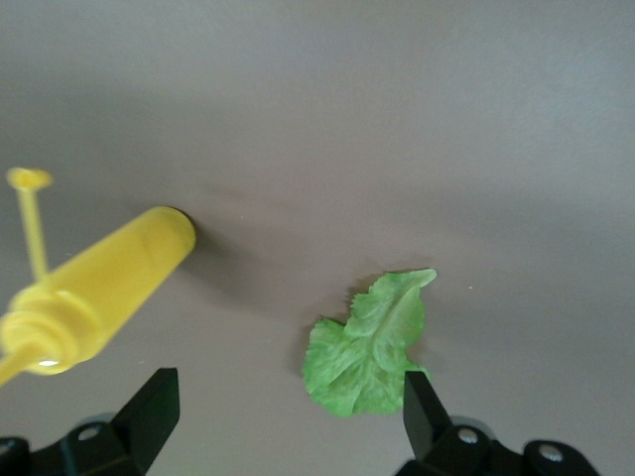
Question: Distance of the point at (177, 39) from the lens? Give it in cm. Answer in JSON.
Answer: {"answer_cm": 26.2}

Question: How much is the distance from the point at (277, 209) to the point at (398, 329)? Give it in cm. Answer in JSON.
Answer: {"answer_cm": 13.8}

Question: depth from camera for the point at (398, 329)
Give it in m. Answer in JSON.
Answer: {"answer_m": 0.314}

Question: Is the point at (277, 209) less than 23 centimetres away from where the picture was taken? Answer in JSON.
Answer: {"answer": false}

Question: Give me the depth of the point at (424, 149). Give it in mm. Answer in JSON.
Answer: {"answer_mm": 279}

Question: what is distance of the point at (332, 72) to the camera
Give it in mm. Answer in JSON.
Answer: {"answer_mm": 264}

